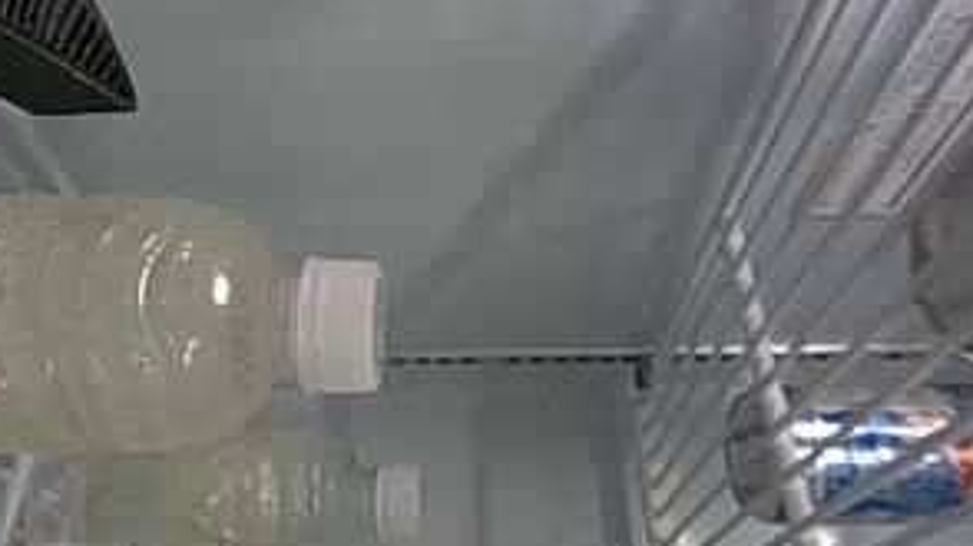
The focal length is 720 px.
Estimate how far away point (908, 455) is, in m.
0.173
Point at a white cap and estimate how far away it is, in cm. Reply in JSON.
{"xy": [339, 322], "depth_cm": 15.6}
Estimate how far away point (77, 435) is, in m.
0.150
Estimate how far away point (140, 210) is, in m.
0.152
